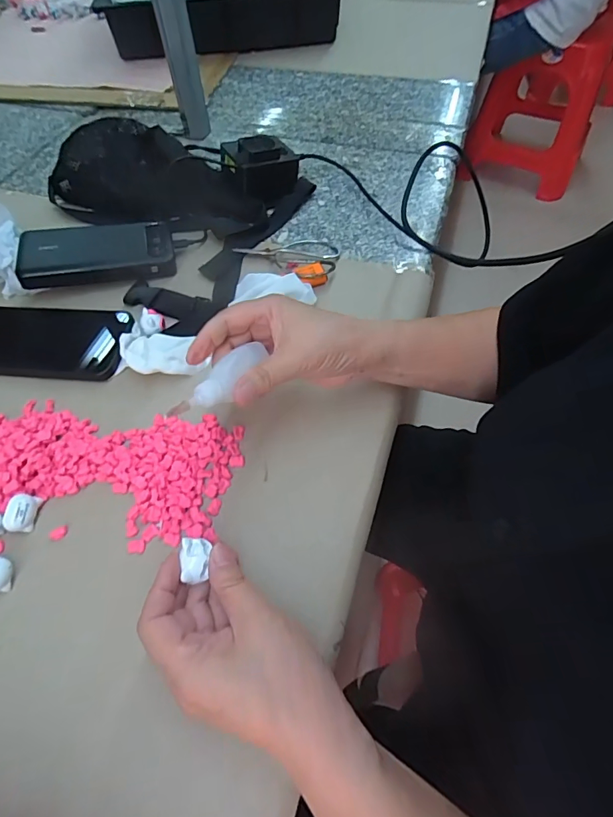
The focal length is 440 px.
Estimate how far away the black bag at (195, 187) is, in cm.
54.2
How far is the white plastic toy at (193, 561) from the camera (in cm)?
27.5
